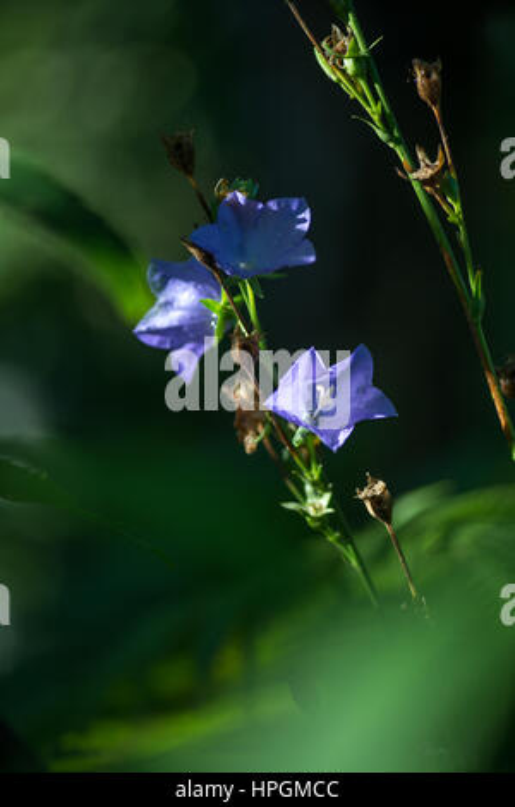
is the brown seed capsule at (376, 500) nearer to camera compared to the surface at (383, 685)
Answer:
nope
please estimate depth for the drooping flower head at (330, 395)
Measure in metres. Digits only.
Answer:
0.354
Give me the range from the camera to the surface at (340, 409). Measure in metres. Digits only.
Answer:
0.349
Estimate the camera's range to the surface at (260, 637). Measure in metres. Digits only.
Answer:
0.375
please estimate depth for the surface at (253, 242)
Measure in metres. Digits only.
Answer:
0.353
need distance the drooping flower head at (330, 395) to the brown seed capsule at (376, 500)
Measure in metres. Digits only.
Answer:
0.032
